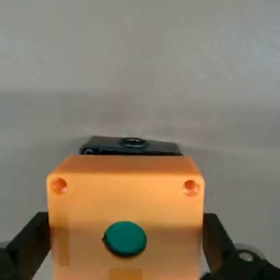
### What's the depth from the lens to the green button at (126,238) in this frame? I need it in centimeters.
~12.9cm

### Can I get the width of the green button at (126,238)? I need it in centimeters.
~2.2cm

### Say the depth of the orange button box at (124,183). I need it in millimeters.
~126mm

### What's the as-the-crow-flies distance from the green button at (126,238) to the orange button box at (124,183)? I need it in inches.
~1.1in

